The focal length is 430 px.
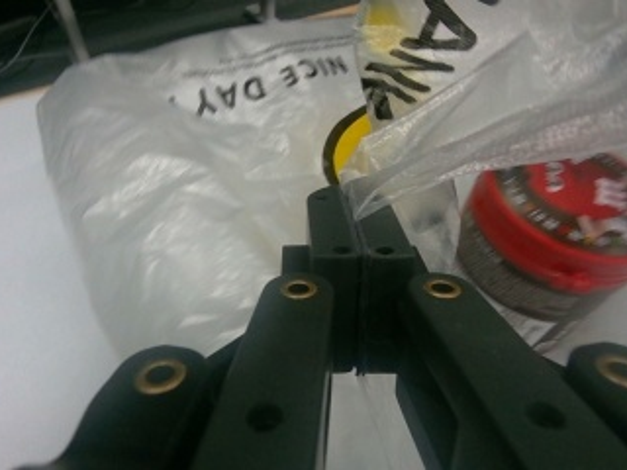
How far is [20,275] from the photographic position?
7.99 inches

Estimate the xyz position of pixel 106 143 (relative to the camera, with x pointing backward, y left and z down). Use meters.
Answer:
(-0.168, 0.082, -0.036)

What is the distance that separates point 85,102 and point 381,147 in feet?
0.423

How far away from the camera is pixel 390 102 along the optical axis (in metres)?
0.154

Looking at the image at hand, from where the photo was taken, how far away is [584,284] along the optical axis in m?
0.139

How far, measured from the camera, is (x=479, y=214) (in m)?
0.156

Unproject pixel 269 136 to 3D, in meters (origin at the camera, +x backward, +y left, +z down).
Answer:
(-0.205, 0.021, -0.048)

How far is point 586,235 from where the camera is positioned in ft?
0.451

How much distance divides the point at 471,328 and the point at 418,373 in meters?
0.015

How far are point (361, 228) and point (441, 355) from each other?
40mm

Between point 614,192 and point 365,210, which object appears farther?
point 614,192

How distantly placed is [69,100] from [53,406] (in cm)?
12.4

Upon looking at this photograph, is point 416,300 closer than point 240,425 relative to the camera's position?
No

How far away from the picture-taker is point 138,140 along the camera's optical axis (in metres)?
0.171

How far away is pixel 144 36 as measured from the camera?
172.6 cm

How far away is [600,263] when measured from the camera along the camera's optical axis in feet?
0.438

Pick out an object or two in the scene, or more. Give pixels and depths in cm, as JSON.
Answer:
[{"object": "tub", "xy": [565, 235], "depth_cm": 13.7}]
